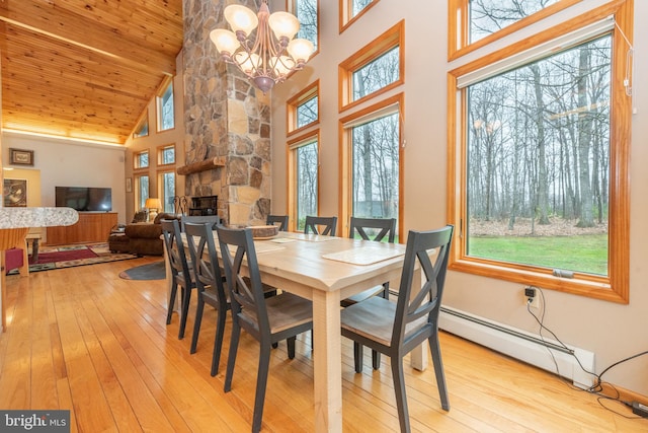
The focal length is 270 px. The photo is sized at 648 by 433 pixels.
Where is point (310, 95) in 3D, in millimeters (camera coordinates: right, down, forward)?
(-196, -1728, 3885)

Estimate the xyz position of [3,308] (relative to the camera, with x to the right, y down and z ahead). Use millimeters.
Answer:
(-2907, 836, 2457)

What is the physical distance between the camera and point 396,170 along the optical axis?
2.71 m

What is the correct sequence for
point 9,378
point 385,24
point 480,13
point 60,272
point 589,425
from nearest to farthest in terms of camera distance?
point 589,425 → point 9,378 → point 480,13 → point 385,24 → point 60,272

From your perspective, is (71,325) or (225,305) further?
(71,325)

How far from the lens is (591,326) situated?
4.87 feet

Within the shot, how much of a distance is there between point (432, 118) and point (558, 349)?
1779 millimetres

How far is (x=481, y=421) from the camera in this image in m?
1.28

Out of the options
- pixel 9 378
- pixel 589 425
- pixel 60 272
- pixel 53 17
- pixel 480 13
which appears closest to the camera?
pixel 589 425

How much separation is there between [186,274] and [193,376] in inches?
28.9

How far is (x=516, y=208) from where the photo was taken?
6.18 feet

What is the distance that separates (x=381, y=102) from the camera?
2.68m

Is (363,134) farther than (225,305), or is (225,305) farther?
(363,134)

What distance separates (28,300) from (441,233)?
4.16 metres

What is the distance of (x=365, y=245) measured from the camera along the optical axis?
1829 mm

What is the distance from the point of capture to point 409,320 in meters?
1.18

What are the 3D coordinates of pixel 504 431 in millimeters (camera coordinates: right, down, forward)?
(819, 973, 1228)

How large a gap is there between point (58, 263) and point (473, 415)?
20.6 feet

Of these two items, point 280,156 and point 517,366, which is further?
point 280,156

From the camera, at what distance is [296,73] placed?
4004 millimetres

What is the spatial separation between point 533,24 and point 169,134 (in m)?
7.58

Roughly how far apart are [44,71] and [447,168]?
838 cm

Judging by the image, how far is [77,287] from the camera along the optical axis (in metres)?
3.41
